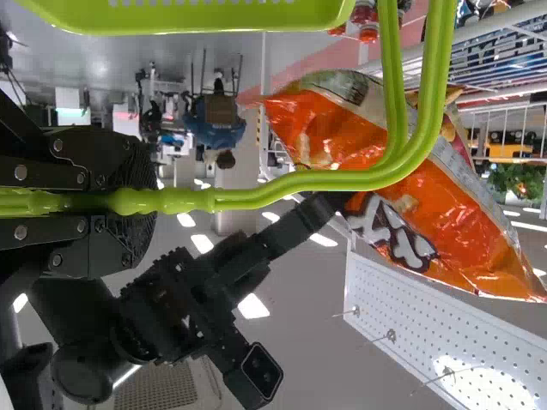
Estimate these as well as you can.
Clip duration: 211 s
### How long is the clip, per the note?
The clip is 211 s long.

### Depth to the handle at (x=289, y=181), please.
approx. 5.4 in

### Say which is nearer to the lens: pixel (x=161, y=294) or pixel (x=42, y=207).
pixel (x=42, y=207)

### Length of the straight line joining pixel (x=374, y=125) and the handle at (x=289, y=181)?
approx. 3.9 in

### how far away is pixel (x=197, y=328) from the camera in this shot
approx. 9.4 in

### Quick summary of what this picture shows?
An upside-down view of a store-like room, with black robot hardware by green basket handles, a shiny orange bag, a white pegboard panel and stocked racks.

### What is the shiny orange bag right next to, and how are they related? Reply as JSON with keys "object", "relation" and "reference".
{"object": "shiny orange bag", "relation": "next to", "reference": "green handle bars"}

